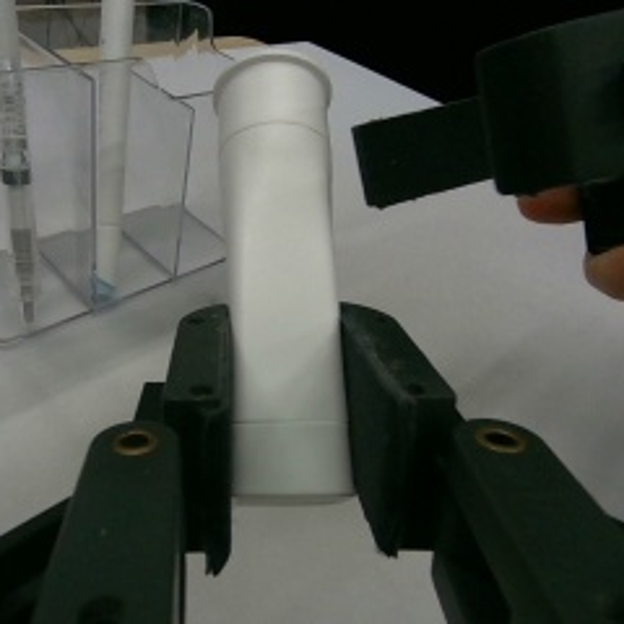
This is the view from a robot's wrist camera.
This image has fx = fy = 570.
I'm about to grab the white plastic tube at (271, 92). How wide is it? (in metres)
Around 0.017 m across.
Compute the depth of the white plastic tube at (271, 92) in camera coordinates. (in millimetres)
Approximately 102 mm.
